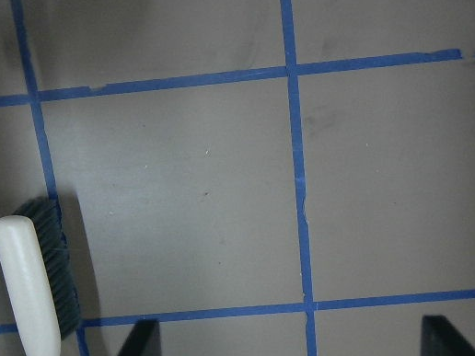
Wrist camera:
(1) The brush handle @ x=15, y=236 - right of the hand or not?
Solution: Nope.
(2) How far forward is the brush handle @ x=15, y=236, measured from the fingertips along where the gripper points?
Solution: 20.9 cm more.
